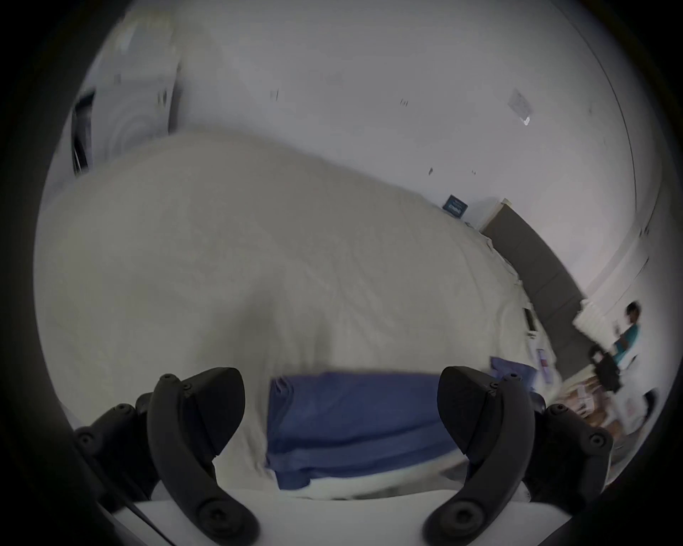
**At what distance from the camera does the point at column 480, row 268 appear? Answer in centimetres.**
Approximately 71.0 cm.

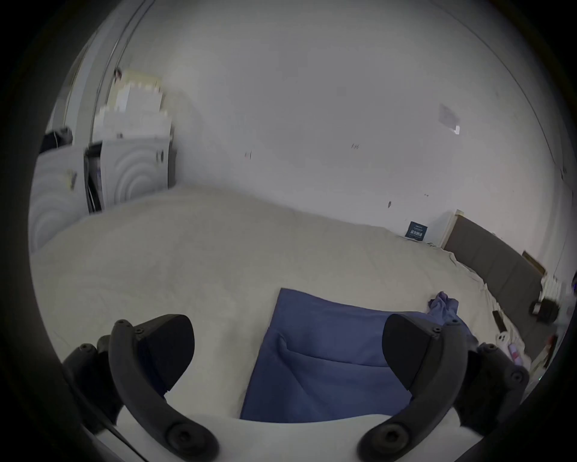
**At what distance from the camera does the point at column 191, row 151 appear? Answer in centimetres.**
Approximately 104.0 cm.

